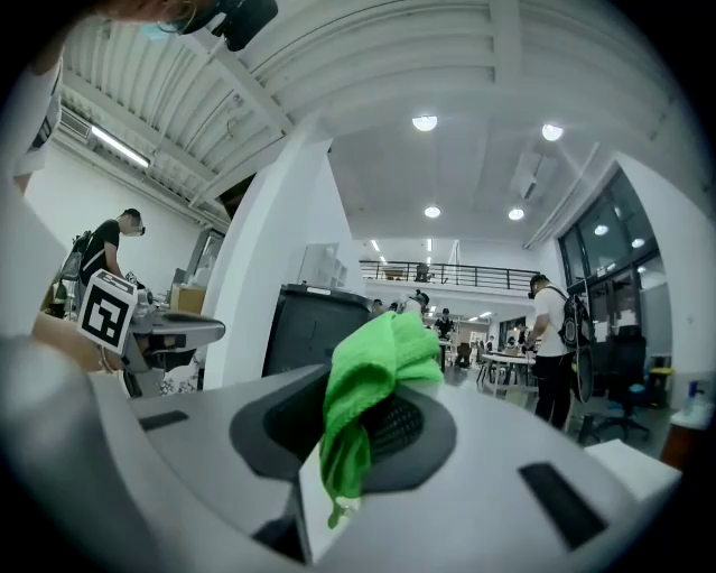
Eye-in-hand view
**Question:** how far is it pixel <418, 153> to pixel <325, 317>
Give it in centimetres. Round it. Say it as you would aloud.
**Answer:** five hundred five centimetres

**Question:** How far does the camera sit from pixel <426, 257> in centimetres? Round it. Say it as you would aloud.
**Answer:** six hundred forty-one centimetres

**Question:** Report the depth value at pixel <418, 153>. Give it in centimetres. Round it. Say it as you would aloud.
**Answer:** three hundred seventy-four centimetres

